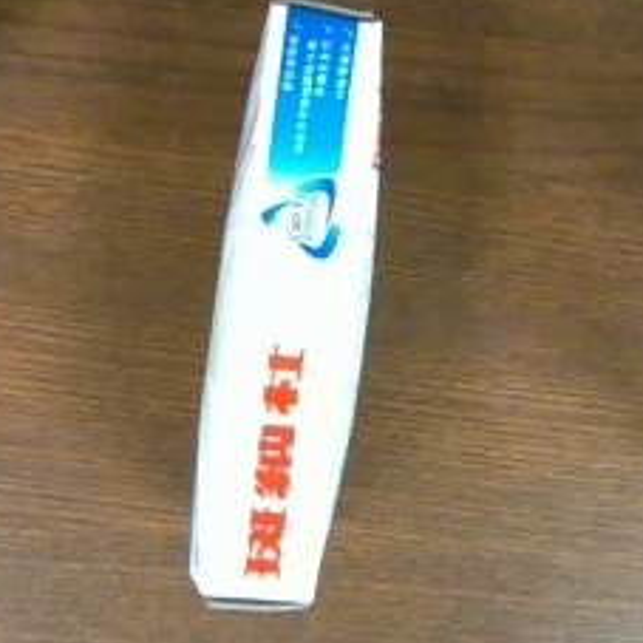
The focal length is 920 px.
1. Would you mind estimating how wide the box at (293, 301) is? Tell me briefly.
For the box at (293, 301), the width is 0.031 metres.
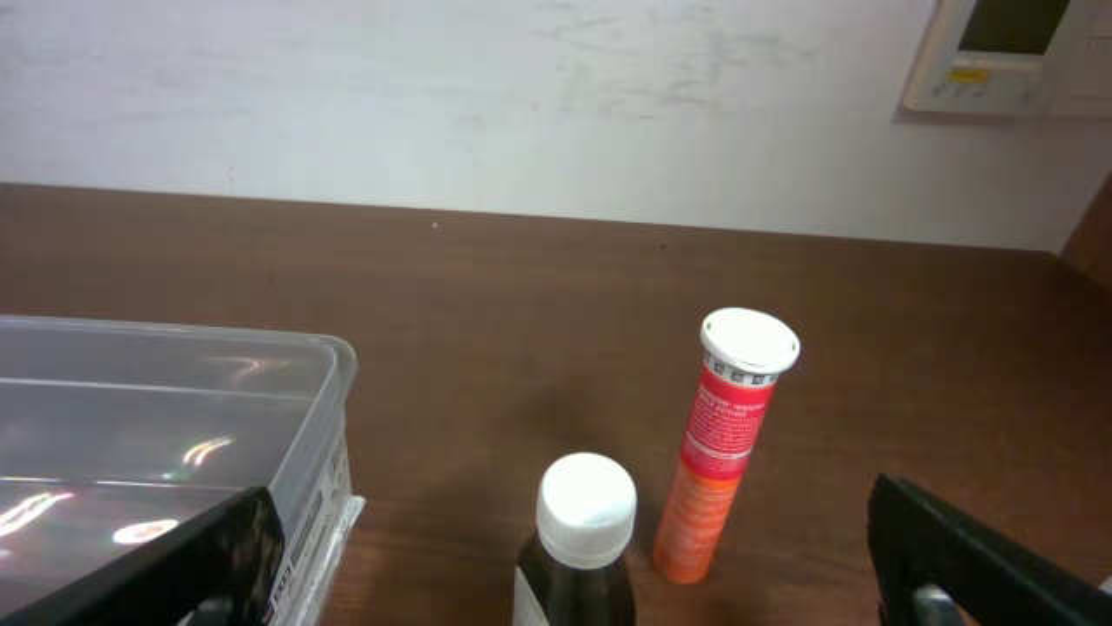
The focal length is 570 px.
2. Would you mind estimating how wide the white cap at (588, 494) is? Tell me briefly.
For the white cap at (588, 494), the width is 0.028 metres.
